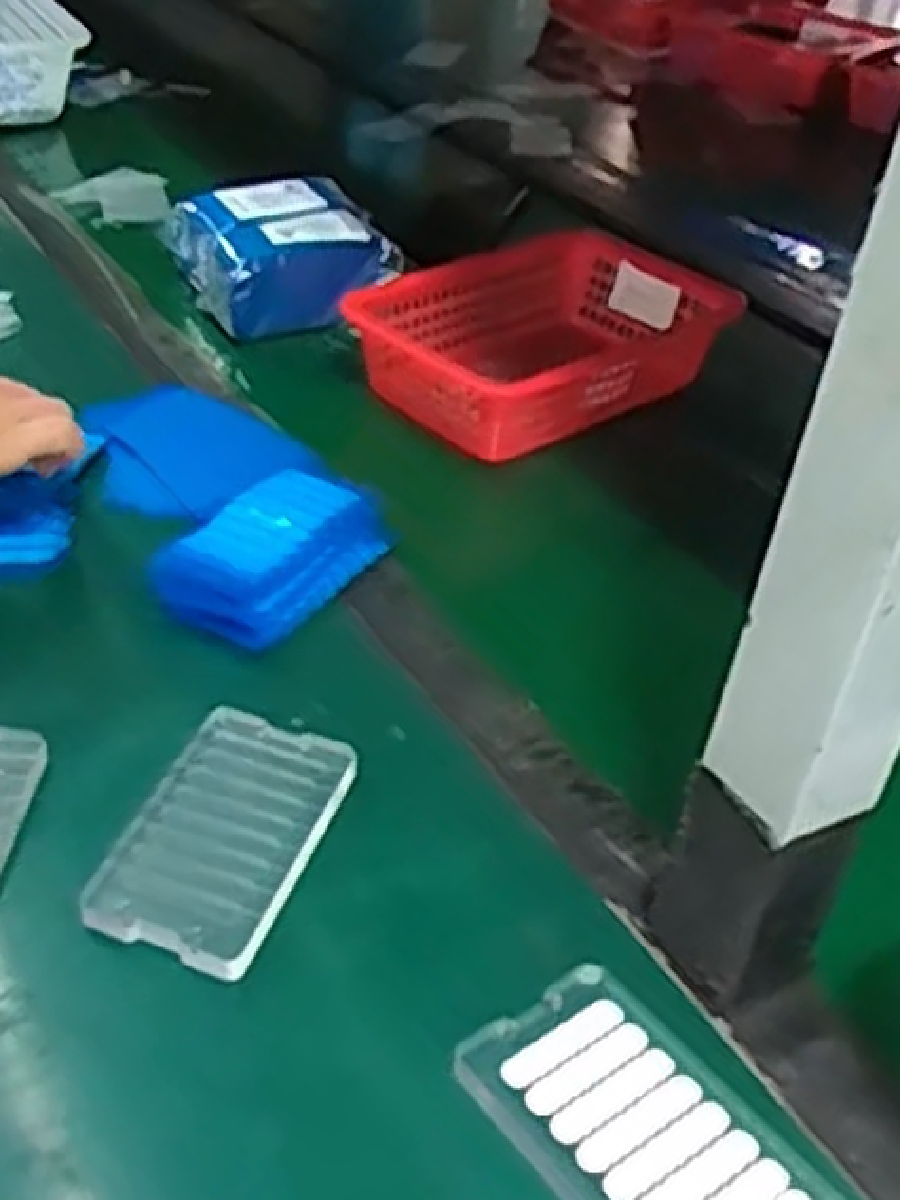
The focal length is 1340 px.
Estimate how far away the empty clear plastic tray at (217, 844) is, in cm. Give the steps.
Edge pixels: (318, 734), (186, 967)
Actual size ≈ 10.7 cm
Apparent size = √((318 − 186)² + (967 − 734)²) = 268 px
Depth = focal length × actual size / apparent size = 1340 × 10.7 / 268 = 53.5 cm
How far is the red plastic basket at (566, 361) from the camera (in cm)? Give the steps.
Edge pixels: (381, 399), (728, 285)
Actual size ≈ 23.3 cm
Apparent size = √((728 − 381)² + (399 − 285)²) = 365 px
Depth = focal length × actual size / apparent size = 1340 × 23.3 / 365 = 85.5 cm
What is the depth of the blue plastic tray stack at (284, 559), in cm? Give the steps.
Edge pixels: (181, 621), (368, 494)
Actual size ≈ 11.4 cm
Apparent size = √((368 − 181)² + (621 − 494)²) = 226 px
Depth = focal length × actual size / apparent size = 1340 × 11.4 / 226 = 67.6 cm
